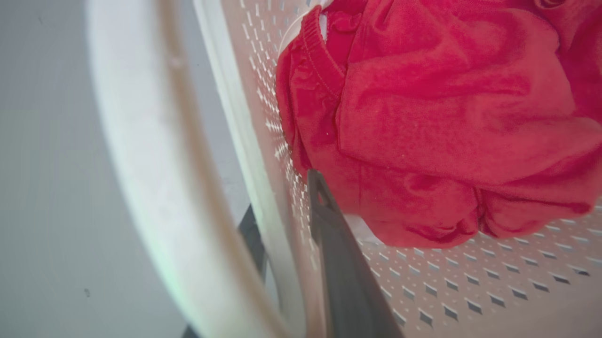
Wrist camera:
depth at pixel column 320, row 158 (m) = 0.202
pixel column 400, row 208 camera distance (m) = 0.189
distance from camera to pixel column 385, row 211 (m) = 0.195
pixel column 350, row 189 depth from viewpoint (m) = 0.191
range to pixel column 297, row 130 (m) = 0.218
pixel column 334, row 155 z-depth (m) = 0.200
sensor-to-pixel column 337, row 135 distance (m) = 0.193
